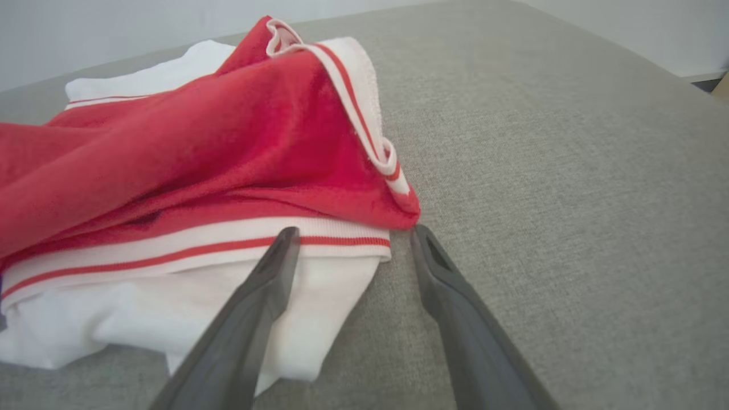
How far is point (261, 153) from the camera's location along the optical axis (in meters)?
0.11

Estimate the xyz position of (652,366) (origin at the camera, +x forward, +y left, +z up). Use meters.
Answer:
(0.089, -0.097, -0.048)

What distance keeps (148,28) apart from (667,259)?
2.204ft

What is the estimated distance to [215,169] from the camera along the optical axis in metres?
0.12

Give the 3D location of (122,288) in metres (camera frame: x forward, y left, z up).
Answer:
(0.102, 0.091, -0.024)

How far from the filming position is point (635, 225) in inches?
4.53

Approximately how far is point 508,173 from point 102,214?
7.20 inches

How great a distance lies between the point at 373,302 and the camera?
10.9 cm

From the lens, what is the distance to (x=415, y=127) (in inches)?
6.31

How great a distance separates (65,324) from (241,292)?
0.08m

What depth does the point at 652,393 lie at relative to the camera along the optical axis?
0.279 ft

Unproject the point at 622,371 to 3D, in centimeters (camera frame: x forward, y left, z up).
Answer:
(8.9, -8.6, -4.9)

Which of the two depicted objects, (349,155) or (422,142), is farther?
(422,142)

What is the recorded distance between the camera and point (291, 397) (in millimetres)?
90

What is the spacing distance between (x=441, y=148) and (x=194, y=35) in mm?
532

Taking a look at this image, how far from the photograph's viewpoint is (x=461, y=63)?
0.20 meters

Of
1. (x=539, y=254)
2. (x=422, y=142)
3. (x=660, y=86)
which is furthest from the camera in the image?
(x=660, y=86)

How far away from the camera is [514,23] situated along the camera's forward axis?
0.848 feet

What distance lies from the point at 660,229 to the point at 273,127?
0.17m

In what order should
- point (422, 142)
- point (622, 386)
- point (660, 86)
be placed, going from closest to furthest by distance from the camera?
point (622, 386)
point (422, 142)
point (660, 86)

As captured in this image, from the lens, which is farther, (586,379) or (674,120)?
(674,120)

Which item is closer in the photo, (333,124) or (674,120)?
(333,124)

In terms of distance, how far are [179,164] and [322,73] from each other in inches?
2.62
